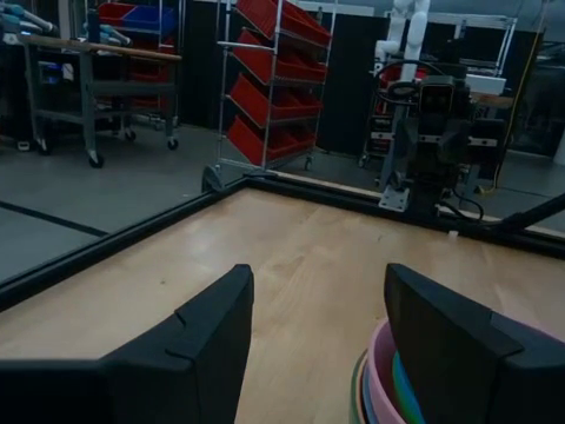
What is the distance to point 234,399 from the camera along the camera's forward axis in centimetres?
8.2

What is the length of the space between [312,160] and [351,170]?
1.577 feet

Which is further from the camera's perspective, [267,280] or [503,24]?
[503,24]

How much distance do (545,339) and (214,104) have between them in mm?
5273

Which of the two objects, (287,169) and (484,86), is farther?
(287,169)

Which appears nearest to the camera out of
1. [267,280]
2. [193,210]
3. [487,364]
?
[487,364]

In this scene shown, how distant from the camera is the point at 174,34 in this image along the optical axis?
15.917 ft

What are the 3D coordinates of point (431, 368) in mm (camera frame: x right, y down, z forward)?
(32, 34, 81)

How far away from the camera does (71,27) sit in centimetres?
361.0

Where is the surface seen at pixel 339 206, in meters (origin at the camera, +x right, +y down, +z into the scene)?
(0.118, -0.011, 0.784)

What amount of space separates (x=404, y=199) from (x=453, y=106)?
268 millimetres

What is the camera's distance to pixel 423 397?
8.5cm

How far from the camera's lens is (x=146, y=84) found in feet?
12.640

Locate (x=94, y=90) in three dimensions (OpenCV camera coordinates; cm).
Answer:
(-162.7, -105.6, 332.4)

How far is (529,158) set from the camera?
5.076 meters

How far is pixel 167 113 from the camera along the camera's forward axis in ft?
13.869

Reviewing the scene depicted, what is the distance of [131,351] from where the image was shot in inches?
2.38

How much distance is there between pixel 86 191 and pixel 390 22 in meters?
2.562

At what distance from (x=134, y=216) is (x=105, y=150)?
1.784 metres

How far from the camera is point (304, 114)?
3.748 m

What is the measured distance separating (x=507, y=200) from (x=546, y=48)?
8.830 feet

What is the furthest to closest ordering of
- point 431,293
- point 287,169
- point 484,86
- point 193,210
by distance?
point 287,169, point 484,86, point 193,210, point 431,293

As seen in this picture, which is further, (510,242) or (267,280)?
(510,242)
